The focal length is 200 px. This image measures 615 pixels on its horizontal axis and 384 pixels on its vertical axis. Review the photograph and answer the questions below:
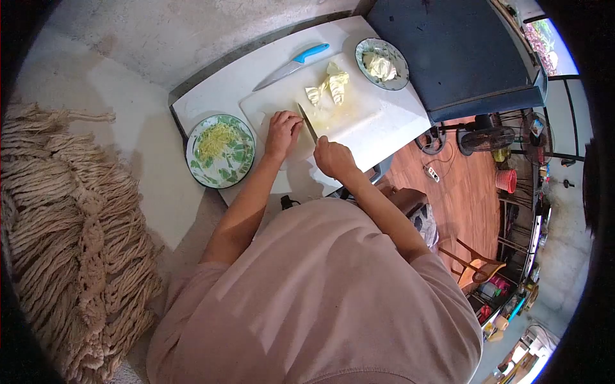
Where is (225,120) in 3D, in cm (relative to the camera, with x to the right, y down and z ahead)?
(-20.8, -19.6, 51.9)

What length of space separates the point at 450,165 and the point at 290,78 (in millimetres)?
1838

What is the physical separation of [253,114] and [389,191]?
51.54 inches

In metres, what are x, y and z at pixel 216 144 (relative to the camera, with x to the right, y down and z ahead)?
(-0.240, -0.129, 0.536)

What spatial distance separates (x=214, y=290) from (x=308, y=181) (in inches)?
17.30

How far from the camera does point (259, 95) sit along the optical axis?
544mm

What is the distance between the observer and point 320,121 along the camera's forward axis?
0.56 meters

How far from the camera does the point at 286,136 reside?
19.65 inches

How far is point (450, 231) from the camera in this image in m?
1.66

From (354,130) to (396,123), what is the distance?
0.566 ft

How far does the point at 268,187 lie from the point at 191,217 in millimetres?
204

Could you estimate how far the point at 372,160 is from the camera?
0.62 meters

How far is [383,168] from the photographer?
2.081ft

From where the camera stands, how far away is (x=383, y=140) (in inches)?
23.81

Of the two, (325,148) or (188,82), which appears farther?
(188,82)

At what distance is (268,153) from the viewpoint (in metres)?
0.51

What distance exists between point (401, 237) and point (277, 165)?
349 mm

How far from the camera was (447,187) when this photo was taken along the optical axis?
1.54 meters

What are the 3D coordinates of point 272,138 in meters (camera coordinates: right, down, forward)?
(-0.068, -0.133, 0.506)
